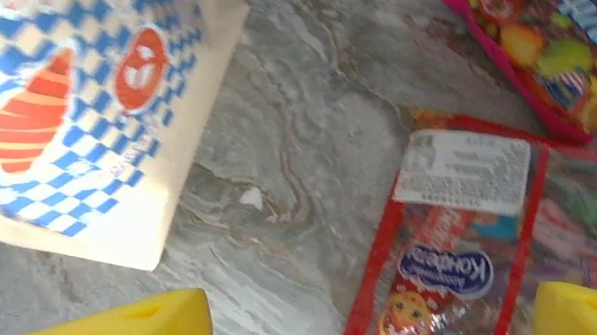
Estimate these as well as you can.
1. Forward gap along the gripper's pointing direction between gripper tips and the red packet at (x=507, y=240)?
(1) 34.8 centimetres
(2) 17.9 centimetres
2
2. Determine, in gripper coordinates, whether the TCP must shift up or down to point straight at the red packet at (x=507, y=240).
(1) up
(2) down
2
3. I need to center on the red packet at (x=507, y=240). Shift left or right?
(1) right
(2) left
1
